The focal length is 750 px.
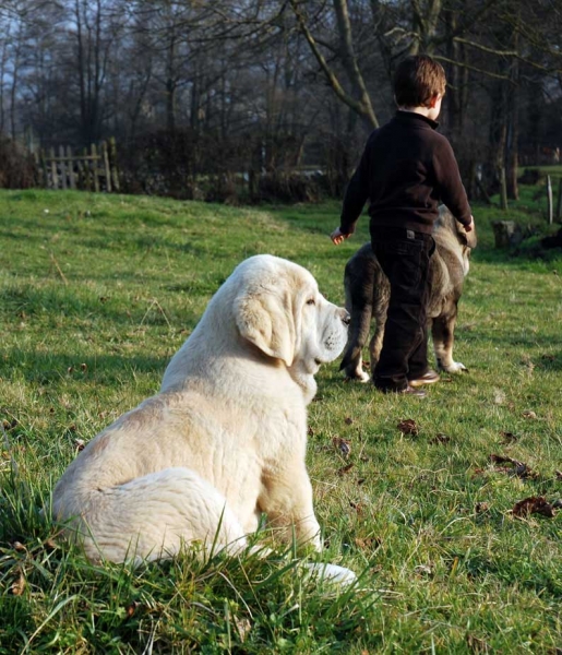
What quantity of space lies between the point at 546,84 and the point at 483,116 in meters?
3.63

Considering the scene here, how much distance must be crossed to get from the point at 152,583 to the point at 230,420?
0.75 meters

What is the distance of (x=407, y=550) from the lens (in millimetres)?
3457

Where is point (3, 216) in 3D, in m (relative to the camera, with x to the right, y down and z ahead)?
(-7.02, -2.81, 18.95)

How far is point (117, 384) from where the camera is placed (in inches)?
247

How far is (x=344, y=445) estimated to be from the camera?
16.9 feet

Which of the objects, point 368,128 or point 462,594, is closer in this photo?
point 462,594

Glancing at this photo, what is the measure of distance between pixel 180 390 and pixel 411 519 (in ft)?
5.00

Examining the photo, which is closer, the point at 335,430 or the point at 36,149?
the point at 335,430

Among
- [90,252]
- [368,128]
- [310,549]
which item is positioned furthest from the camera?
[368,128]

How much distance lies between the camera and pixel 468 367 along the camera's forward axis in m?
7.91

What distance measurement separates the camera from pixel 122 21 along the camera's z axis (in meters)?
23.9

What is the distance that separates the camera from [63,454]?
4242mm

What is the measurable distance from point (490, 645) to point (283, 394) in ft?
4.20

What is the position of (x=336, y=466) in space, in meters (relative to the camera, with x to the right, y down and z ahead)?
(0.35, 0.89, 4.76)

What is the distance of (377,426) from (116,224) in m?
14.5

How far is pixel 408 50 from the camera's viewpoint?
2314 centimetres

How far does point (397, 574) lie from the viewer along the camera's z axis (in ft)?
10.4

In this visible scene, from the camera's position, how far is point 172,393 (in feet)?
10.4

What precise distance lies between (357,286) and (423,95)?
5.81ft

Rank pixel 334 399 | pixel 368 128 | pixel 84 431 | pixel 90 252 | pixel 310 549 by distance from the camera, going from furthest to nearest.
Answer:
1. pixel 368 128
2. pixel 90 252
3. pixel 334 399
4. pixel 84 431
5. pixel 310 549

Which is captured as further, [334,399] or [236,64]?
[236,64]

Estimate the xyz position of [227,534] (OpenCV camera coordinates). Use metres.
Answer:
(-0.20, 0.78, 2.81)
